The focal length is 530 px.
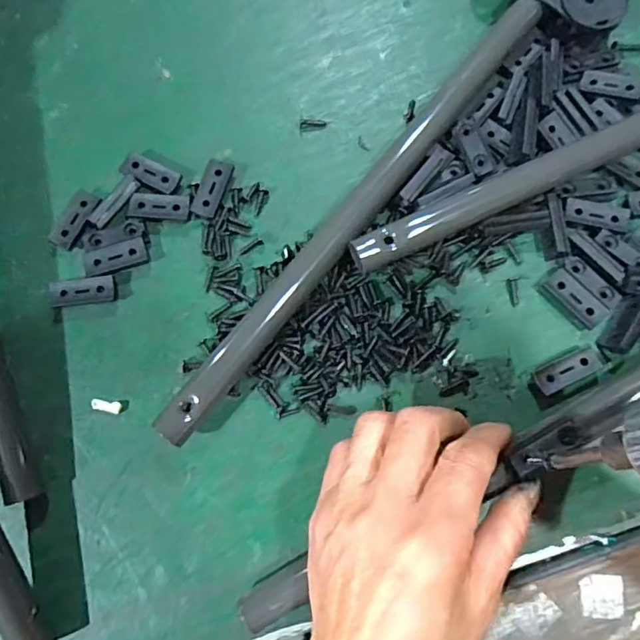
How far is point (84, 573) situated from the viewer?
0.883 feet

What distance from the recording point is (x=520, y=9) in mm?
315

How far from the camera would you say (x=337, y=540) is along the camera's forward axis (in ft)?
0.707

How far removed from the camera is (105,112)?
320mm

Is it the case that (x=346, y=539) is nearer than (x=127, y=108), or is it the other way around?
(x=346, y=539)

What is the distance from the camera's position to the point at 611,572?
10.04 inches

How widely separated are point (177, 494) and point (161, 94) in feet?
0.775

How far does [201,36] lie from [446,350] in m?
0.248

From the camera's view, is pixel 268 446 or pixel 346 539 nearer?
pixel 346 539

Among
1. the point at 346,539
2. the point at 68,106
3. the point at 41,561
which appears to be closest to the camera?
the point at 346,539

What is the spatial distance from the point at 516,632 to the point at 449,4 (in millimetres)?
360

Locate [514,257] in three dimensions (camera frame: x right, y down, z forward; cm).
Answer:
(11.0, -3.5, 30.1)

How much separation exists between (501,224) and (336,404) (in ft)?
0.447

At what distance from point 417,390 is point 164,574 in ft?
0.528

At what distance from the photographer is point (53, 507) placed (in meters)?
0.274

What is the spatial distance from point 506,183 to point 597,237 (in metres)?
0.058

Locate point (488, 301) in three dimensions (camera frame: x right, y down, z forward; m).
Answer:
(0.093, -0.010, 0.295)

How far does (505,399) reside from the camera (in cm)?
28.3

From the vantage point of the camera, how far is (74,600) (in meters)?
0.265

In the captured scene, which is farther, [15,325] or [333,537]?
[15,325]

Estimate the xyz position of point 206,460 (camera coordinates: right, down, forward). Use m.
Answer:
(-0.060, 0.074, 0.281)

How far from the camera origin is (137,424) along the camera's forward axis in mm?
285

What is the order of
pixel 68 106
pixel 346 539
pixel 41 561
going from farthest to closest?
pixel 68 106 > pixel 41 561 > pixel 346 539
